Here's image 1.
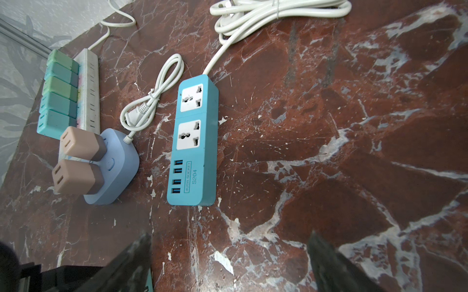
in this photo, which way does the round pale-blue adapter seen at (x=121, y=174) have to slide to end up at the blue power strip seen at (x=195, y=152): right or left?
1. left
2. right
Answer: 2
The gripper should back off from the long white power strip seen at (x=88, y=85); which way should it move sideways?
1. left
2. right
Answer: 2
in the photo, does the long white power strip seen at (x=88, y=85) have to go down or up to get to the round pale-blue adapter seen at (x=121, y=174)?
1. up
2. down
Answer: 2
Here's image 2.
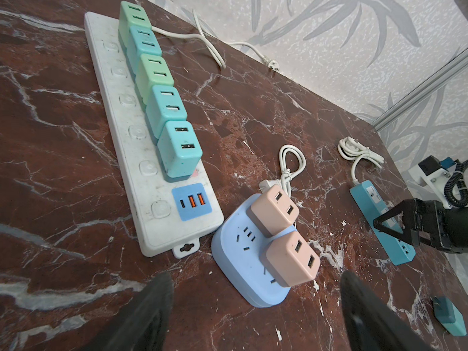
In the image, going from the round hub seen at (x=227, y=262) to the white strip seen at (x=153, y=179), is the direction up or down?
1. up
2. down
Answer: 1
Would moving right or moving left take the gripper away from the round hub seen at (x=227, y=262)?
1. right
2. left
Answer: 1
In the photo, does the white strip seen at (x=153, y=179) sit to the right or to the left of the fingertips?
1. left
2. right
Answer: 1
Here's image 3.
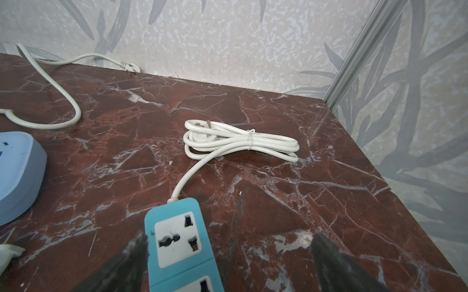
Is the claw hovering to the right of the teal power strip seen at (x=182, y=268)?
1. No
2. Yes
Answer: 2
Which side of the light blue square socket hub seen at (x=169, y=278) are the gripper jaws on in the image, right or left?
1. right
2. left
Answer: 1
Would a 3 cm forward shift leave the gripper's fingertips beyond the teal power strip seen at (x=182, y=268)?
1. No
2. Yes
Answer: 2
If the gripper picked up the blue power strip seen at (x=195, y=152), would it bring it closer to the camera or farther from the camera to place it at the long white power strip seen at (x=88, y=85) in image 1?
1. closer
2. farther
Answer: 2
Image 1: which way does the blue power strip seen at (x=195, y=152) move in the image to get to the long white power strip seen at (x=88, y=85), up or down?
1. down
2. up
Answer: 2
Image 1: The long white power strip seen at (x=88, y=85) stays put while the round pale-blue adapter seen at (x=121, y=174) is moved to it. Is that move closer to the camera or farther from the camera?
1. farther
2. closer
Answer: 1
